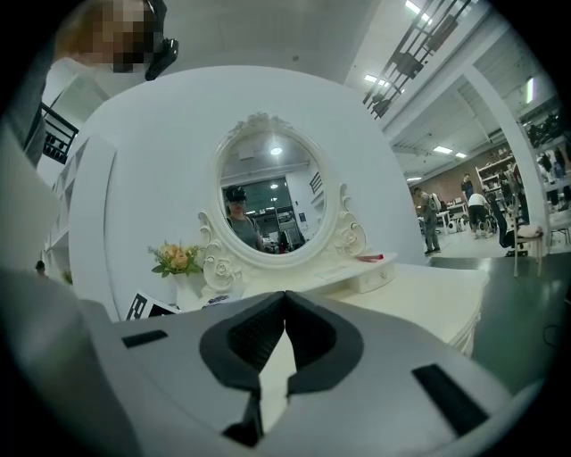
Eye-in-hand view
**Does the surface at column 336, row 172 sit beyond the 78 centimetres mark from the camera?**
No.

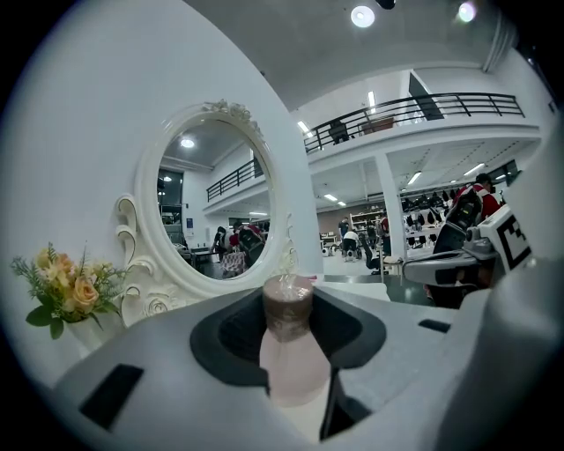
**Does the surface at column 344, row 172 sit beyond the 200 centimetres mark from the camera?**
Yes.

